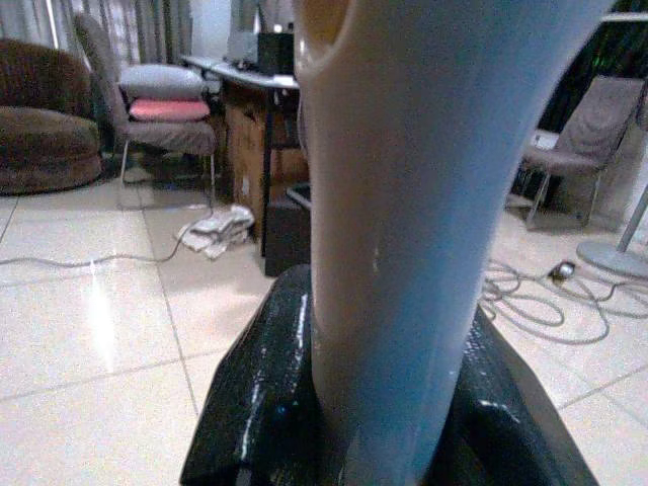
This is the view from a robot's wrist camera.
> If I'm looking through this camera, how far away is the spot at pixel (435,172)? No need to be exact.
Approximately 49 mm.
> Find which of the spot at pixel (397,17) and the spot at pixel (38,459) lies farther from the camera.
Probably the spot at pixel (38,459).
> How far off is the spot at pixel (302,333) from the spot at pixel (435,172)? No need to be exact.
Somewhere around 32 mm.
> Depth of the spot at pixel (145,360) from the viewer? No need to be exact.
1056 mm.
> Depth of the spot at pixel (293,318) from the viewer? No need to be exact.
Approximately 67 mm.
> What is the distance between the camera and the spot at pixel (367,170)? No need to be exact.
The camera is 52 mm from the spot at pixel (367,170).
